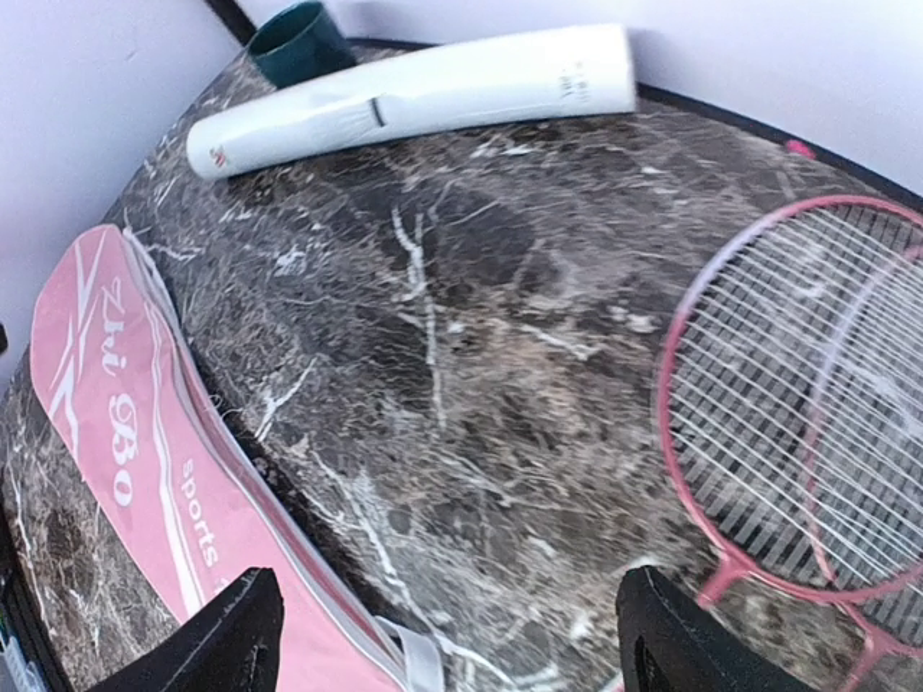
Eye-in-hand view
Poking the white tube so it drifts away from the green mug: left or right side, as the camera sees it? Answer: left
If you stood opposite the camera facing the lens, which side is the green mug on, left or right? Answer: right
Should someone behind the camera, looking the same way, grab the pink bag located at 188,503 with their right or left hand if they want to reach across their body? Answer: right
